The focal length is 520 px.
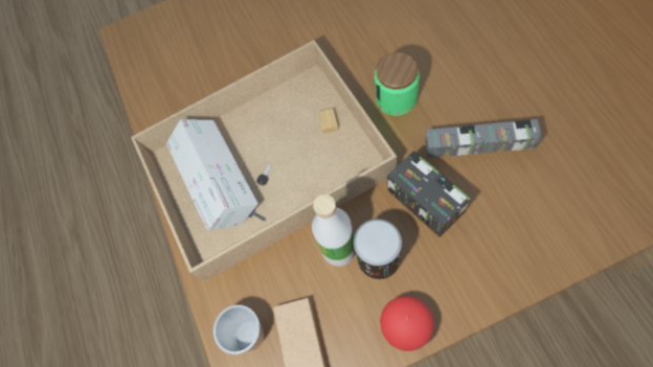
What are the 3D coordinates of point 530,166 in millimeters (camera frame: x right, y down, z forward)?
(365, -31, 952)

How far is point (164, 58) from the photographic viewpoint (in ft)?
3.741

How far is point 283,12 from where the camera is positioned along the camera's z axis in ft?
3.781

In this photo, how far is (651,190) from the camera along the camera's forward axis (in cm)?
91.2

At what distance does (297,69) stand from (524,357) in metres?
1.194

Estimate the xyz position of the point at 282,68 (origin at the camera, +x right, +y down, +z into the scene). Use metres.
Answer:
(-0.089, -0.230, 1.036)

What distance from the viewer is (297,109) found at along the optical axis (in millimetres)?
1048

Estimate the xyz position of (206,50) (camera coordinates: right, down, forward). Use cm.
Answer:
(-26.4, -29.3, 113.5)

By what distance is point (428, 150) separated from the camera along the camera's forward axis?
0.948 metres

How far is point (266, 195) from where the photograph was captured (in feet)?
3.229

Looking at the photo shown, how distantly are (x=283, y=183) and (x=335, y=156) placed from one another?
4.43 inches

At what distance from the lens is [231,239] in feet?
3.142

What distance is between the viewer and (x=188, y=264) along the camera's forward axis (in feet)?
2.865

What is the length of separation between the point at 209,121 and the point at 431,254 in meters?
0.479

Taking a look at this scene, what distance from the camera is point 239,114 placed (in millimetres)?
1059

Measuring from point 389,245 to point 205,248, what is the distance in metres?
0.351

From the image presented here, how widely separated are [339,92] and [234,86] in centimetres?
20.6

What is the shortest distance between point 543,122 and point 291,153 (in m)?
0.476
